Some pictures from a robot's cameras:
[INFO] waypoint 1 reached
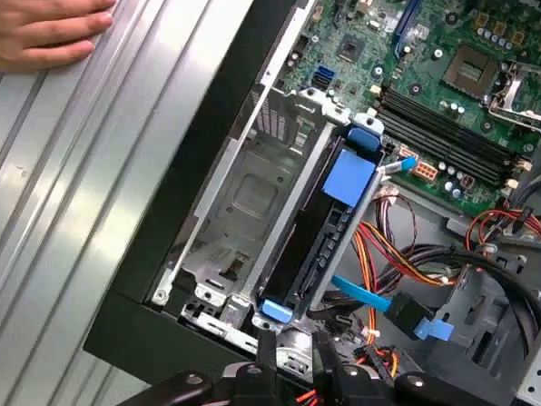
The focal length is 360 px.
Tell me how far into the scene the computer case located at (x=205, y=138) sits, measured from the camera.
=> 180 mm
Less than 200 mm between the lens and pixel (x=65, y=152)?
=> No
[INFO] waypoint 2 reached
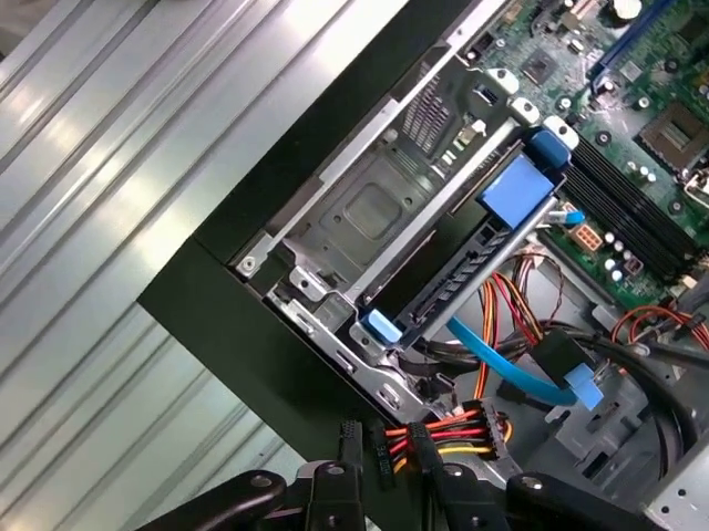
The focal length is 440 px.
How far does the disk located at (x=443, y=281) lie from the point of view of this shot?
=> 193 mm
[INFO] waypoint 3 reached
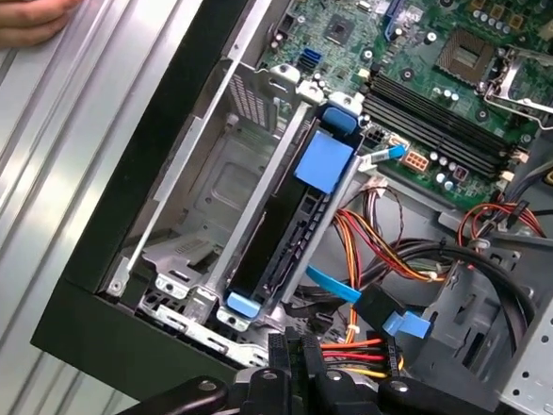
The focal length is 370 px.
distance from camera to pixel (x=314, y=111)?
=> 191 mm
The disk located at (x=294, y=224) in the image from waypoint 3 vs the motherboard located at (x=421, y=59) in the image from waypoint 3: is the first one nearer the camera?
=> Yes
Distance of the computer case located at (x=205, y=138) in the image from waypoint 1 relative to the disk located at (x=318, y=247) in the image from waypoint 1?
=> 84 mm
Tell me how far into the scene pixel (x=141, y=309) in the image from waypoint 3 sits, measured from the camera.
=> 179 mm
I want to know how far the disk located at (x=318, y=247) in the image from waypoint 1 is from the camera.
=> 199 mm
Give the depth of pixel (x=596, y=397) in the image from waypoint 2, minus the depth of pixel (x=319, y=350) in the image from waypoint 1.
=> 26 mm
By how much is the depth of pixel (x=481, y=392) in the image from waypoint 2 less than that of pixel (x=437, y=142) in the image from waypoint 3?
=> 59 mm
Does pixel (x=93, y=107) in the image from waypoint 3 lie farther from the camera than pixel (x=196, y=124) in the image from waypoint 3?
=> Yes
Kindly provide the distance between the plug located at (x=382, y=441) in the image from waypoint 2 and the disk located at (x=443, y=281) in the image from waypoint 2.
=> 72 mm
